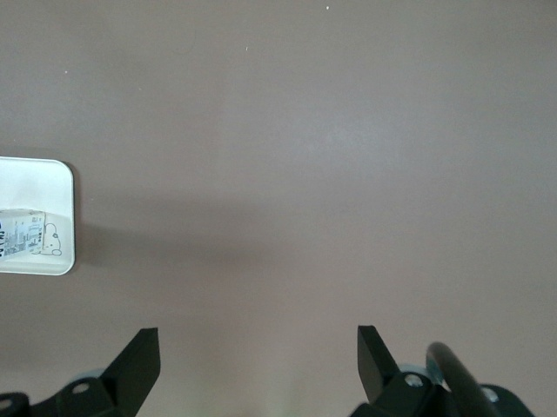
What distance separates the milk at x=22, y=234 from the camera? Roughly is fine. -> Close to 57 centimetres.
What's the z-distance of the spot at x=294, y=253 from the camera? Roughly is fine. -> Maybe 64 centimetres.
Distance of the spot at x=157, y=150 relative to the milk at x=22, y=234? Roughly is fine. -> ~27 centimetres
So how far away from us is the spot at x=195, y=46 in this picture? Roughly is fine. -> 59 centimetres from the camera.
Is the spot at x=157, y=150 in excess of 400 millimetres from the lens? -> yes
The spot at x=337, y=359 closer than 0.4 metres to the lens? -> no
